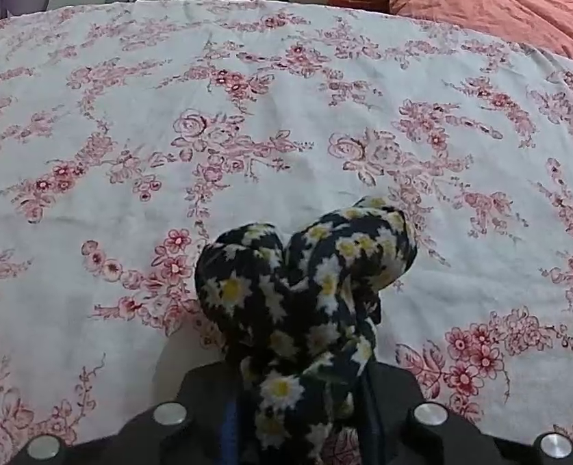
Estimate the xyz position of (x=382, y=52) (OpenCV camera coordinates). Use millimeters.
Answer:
(63, -121, 258)

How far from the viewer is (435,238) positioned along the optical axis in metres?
0.158

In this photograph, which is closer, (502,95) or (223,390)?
(223,390)

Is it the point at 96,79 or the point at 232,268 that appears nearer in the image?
the point at 232,268

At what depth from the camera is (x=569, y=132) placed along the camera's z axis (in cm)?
21.2

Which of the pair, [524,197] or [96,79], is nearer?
[524,197]

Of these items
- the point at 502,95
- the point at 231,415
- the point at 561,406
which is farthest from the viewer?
the point at 502,95

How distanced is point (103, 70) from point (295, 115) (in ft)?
0.463

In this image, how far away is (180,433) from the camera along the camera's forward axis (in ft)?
0.237

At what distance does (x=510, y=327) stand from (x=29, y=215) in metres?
0.203

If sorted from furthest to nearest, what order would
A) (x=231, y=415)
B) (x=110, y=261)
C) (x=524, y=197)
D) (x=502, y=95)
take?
(x=502, y=95) > (x=524, y=197) > (x=110, y=261) > (x=231, y=415)

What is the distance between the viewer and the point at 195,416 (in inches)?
3.06

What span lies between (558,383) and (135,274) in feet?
0.515

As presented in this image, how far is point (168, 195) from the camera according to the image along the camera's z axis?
0.172 m

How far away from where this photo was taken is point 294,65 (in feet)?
0.794

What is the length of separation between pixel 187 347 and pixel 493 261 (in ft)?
0.387

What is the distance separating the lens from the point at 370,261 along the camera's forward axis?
0.328 feet

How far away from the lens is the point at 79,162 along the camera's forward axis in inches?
7.36

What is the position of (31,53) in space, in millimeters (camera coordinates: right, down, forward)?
(-211, -148, 279)

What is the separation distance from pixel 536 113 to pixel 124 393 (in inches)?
10.36

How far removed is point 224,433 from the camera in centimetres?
7.4

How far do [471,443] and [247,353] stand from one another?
5.6cm

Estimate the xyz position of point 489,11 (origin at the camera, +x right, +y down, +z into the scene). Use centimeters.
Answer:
(60.1, -66.4, 102.6)
